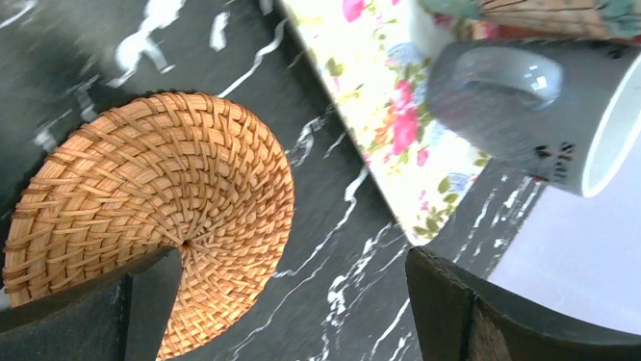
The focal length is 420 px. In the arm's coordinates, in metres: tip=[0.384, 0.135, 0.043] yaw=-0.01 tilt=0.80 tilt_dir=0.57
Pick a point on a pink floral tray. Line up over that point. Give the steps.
Pink floral tray: at (372, 38)
Going straight down, the gripper lands at: (250, 229)
Error right in the image ≈ 0.073 m
Error up in the image ≈ 0.066 m
Image right, in the arm's axes = (cos(yaw), sin(yaw)) = (cos(-0.01), sin(-0.01)) = (1.000, -0.010)
Image up, in the arm's axes = (-sin(yaw), cos(yaw)) = (0.010, 1.000)
Move = error right * image right + error up * image up = 0.073 * (1.000, -0.010) + 0.066 * (0.010, 1.000) = (0.074, 0.065) m
Goal = tip + move = (0.384, 0.135) + (0.074, 0.065) = (0.458, 0.200) m
Distance to move = sqrt(0.074^2 + 0.065^2) = 0.098 m
Already lined up (within 0.02 m)? 0.098 >= 0.02, so no
